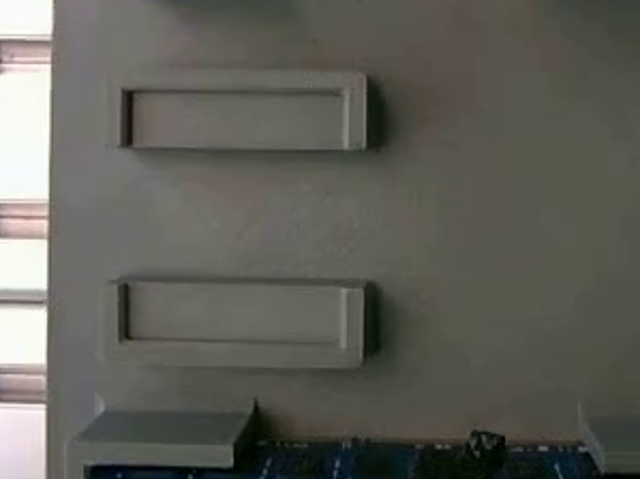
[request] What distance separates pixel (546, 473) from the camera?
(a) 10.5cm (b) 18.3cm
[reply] b
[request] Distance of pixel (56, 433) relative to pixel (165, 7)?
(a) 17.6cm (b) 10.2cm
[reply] b
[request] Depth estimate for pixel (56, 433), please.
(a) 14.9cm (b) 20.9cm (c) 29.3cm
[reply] b
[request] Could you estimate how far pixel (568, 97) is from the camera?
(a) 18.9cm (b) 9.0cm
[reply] a
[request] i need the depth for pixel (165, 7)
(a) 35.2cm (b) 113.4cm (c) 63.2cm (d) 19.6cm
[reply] d
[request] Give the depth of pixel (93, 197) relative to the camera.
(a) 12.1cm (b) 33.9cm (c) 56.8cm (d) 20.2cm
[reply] d
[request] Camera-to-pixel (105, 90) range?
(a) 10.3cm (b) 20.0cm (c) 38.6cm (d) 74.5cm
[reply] b
